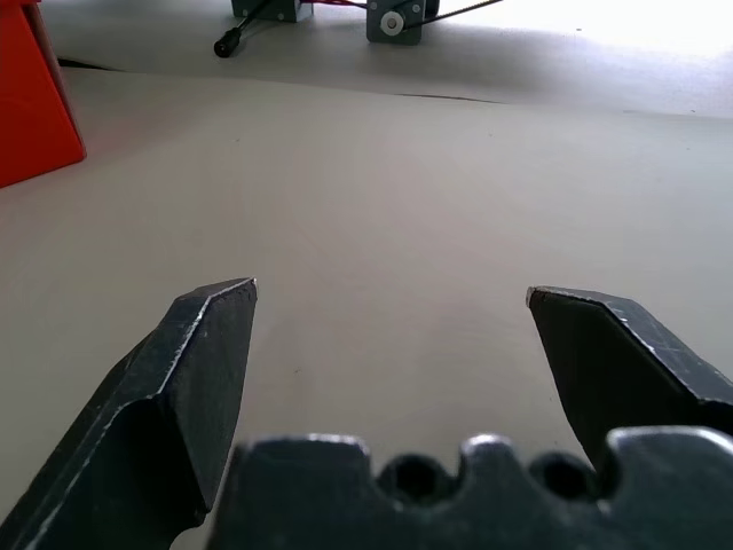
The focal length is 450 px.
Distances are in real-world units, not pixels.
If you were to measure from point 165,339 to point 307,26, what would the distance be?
0.31 meters

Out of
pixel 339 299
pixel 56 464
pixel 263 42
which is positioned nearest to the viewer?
pixel 56 464

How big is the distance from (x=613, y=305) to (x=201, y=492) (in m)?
0.07

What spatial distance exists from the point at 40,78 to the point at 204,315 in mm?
168

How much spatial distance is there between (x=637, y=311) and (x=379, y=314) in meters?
0.07

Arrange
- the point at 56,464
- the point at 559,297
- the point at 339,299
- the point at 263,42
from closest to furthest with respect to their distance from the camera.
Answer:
the point at 56,464, the point at 559,297, the point at 339,299, the point at 263,42

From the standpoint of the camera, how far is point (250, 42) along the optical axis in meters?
0.30

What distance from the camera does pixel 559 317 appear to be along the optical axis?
0.09 metres

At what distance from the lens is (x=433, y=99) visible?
0.785 feet

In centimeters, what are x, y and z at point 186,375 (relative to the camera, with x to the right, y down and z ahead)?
(-2.4, 1.4, 6.2)

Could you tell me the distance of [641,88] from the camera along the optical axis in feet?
0.81

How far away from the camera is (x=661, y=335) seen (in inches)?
2.63

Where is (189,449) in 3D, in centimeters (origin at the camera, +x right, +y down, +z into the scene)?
(-2.3, 2.4, 6.1)

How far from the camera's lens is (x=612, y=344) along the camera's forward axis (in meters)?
0.07

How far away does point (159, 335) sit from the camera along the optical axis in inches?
2.62

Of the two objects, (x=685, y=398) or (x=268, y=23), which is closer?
(x=685, y=398)

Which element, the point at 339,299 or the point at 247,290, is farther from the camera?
the point at 339,299

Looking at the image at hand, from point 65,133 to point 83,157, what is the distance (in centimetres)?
1.2

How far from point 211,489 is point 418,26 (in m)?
0.30

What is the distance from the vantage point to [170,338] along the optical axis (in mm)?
66

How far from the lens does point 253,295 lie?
0.330 ft

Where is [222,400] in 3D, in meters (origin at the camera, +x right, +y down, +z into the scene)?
(-0.023, 0.021, 0.076)
